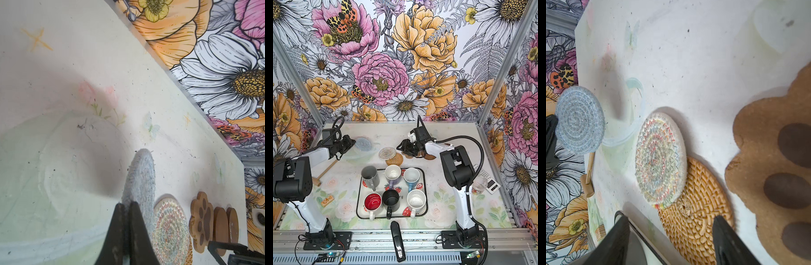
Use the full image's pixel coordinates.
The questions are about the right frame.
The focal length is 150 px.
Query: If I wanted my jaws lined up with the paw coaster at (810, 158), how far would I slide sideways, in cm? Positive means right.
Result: +7.5
